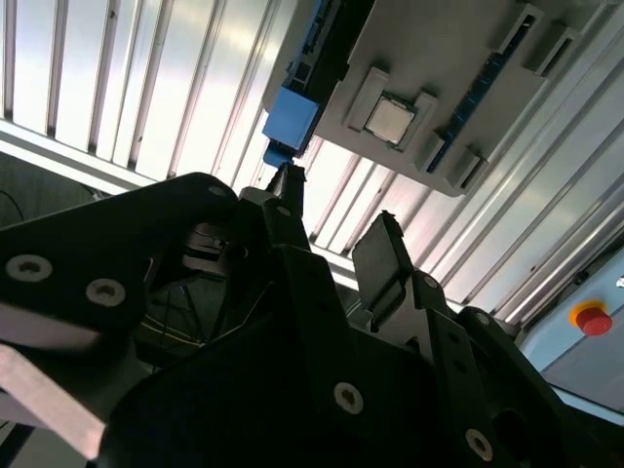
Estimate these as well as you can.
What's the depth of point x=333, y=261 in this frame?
around 43.6 cm

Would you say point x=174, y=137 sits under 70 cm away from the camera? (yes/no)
yes

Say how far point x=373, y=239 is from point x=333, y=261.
around 29.1 cm

